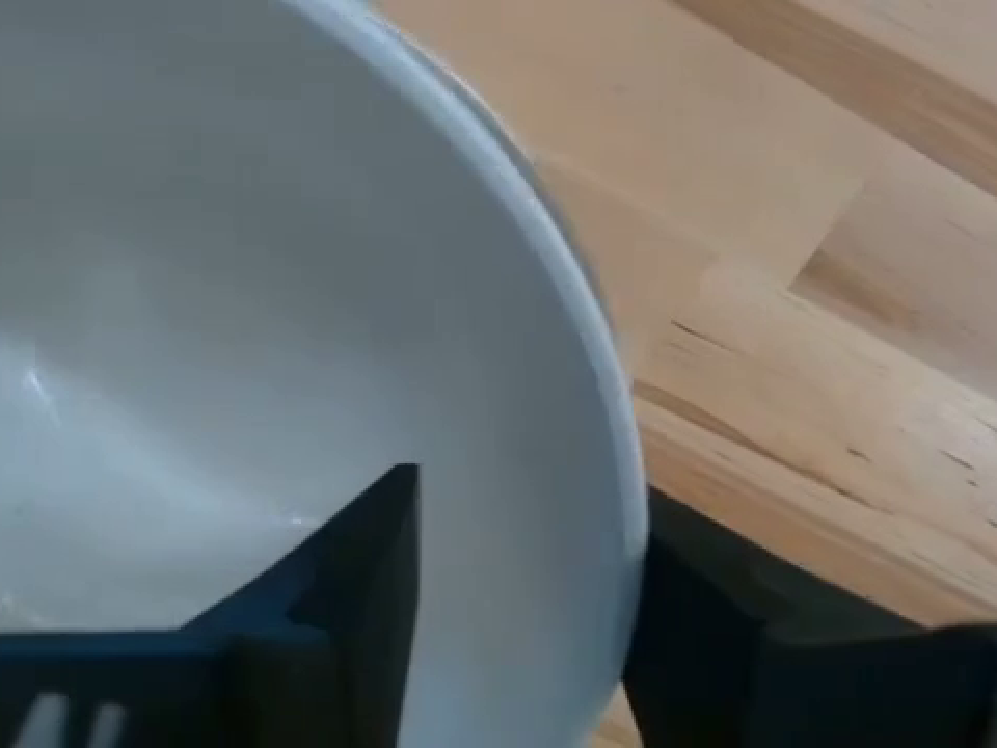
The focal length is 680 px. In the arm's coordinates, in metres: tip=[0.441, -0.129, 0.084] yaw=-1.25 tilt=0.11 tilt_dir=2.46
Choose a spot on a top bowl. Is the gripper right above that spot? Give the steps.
Top bowl: at (146, 395)
Going straight down, the gripper lands at: (512, 309)
Error right in the image ≈ -0.081 m
Error up in the image ≈ -0.004 m
Image right, in the arm's axes = (cos(yaw), sin(yaw)) = (cos(-1.25), sin(-1.25)) = (0.315, -0.949)
Image up, in the arm's axes = (-sin(yaw), cos(yaw)) = (0.949, 0.315)
Move = error right · image right + error up · image up = -0.081 · (0.315, -0.949) + (-0.004) · (0.949, 0.315) = (-0.029, 0.076) m
Goal = tip + move = (0.441, -0.129) + (-0.029, 0.076) = (0.412, -0.053) m
Length of the move = √((-0.029)² + 0.076²) = 0.081 m
Lined up (within 0.02 m)? 0.081 ≥ 0.02, so no
